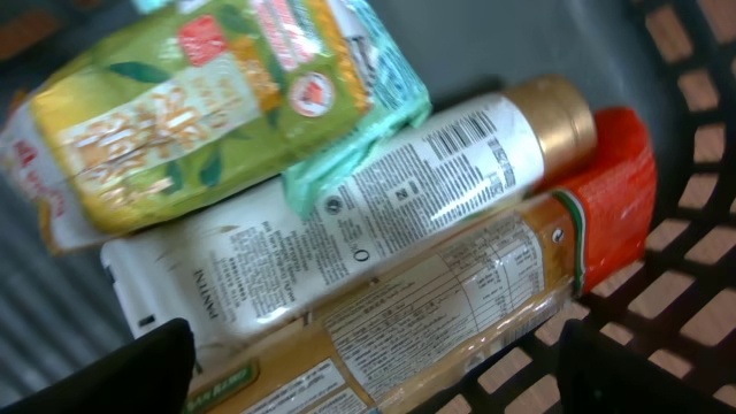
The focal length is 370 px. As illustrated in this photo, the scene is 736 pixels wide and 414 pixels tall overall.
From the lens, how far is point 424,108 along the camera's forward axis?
6.36 inches

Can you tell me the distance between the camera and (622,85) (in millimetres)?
202

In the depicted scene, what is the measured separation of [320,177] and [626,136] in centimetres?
12.7

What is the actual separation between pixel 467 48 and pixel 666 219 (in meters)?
0.135

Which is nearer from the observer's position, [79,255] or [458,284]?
[458,284]

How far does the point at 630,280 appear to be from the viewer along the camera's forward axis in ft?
0.578

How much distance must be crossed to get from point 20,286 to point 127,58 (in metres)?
0.119

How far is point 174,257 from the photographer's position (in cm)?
15.8

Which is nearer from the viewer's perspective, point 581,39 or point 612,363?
point 612,363

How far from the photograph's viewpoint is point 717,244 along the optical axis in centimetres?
16.4

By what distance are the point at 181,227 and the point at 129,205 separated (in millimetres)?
27

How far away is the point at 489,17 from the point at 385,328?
16.4 cm

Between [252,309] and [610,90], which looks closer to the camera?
[252,309]

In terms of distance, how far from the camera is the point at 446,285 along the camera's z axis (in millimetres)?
138

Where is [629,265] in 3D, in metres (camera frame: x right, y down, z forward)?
(0.129, 0.028, 0.183)

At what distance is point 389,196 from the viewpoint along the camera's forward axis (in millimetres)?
154

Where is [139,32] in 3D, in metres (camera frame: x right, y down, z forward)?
(-0.078, -0.060, 0.126)

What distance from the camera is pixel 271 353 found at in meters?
0.136

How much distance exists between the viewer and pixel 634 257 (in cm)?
16.7

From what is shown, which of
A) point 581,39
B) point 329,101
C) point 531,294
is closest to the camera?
point 329,101

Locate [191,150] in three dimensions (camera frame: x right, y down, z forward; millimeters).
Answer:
(-64, -21, 133)

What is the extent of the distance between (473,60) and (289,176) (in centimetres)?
11.4

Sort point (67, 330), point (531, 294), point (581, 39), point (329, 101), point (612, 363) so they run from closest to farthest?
point (612, 363), point (329, 101), point (531, 294), point (67, 330), point (581, 39)
